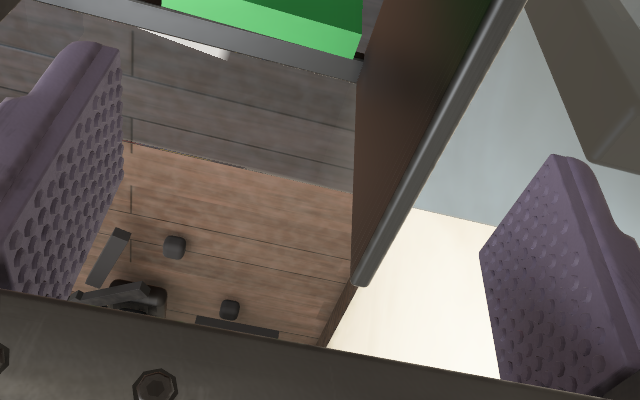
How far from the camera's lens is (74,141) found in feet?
0.315

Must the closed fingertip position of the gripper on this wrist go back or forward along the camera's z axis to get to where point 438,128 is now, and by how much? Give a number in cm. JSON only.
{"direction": "forward", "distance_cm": 6.1}

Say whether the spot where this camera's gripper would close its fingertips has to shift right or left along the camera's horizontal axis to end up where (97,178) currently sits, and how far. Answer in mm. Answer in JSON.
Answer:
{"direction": "left", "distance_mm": 48}

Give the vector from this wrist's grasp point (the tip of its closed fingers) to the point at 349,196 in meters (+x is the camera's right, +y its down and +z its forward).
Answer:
(0.085, -0.002, 1.477)

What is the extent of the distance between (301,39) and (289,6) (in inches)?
0.54

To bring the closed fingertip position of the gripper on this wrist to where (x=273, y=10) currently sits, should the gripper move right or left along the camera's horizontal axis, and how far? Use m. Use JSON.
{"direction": "left", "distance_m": 0.020}

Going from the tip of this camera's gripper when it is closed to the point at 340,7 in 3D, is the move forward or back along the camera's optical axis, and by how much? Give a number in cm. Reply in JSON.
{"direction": "forward", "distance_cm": 10.3}

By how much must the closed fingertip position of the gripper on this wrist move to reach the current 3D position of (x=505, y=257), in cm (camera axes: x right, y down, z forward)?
(4.3, 2.2, 0.2)

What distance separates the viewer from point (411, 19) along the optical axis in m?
0.257

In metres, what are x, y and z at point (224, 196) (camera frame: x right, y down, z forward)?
(-0.284, -0.010, 1.642)

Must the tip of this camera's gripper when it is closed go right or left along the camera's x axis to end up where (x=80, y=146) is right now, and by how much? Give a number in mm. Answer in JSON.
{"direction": "left", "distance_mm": 44}

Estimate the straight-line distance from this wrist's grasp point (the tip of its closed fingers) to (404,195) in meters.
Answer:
0.092

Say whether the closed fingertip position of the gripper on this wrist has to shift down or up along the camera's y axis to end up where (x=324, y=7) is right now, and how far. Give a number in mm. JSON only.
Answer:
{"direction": "up", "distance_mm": 72}

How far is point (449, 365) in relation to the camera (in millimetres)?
980

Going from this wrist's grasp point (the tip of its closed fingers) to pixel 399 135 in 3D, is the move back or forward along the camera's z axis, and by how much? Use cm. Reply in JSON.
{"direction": "forward", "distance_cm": 10.0}

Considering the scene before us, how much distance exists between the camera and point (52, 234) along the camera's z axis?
3.74 inches

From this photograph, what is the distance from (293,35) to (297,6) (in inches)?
0.46

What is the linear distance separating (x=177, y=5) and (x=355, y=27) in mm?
72

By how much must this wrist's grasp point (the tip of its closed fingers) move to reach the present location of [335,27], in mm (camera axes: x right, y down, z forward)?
(5, -61, 91)

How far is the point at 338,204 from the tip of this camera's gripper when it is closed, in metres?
1.505
